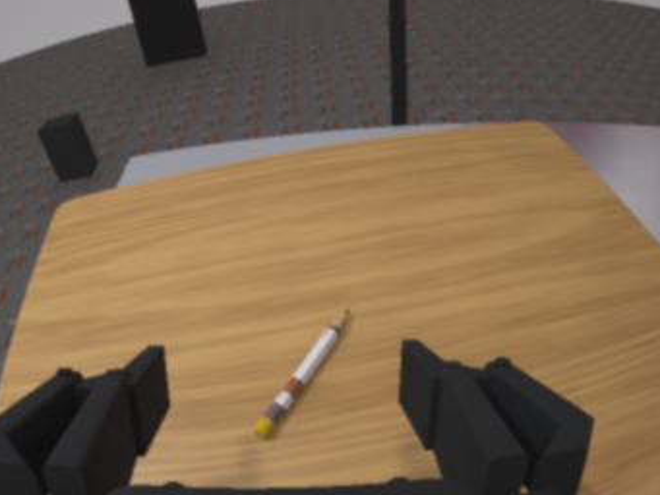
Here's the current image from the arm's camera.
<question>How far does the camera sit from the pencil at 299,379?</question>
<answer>Approx. 10.0 inches</answer>
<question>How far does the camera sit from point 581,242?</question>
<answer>Approx. 13.2 inches</answer>
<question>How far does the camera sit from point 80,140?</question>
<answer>Approx. 68.9 inches</answer>
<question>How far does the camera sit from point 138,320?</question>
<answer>Approx. 11.9 inches</answer>
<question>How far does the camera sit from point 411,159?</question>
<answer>Approx. 16.8 inches</answer>
